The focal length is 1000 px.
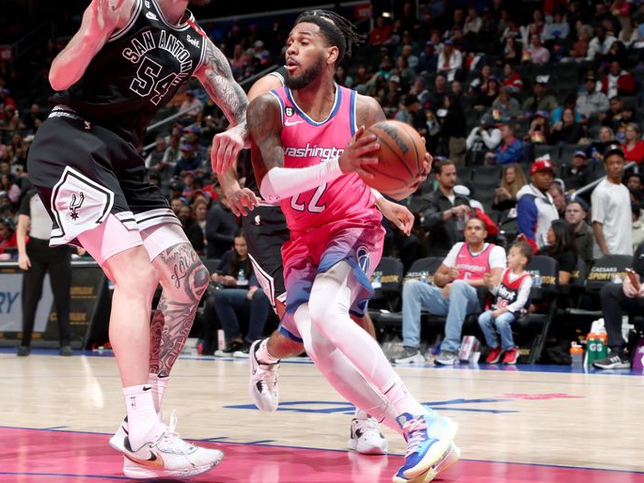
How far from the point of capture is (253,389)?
4.78 metres

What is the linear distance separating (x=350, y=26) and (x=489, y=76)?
1198cm

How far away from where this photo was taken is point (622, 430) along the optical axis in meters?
4.67

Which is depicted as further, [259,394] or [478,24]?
[478,24]

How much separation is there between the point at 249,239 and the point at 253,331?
17.1 feet

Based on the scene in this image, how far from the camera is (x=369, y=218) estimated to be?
4.05m

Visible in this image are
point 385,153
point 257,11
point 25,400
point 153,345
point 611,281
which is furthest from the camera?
point 257,11

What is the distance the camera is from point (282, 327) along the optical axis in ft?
13.8

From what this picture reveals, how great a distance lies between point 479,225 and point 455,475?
6.40 meters

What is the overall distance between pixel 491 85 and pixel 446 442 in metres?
12.9

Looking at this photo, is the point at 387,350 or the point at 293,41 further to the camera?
the point at 387,350

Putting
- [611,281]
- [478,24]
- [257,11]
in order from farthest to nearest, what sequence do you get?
[257,11], [478,24], [611,281]

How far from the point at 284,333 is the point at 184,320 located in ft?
1.47

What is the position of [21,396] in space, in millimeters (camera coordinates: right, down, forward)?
(-1949, 1002, 6469)

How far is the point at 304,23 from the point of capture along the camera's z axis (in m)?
4.12

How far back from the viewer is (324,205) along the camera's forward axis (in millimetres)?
4031

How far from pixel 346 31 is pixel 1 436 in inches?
94.0

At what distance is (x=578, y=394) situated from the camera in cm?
656

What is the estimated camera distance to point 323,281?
3760 mm

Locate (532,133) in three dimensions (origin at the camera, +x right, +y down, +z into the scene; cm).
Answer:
(296, -151, 1401)

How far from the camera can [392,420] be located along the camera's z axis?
3.59 meters

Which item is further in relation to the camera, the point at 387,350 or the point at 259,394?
the point at 387,350

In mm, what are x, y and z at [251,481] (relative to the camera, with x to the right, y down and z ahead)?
(-238, 811, 3366)
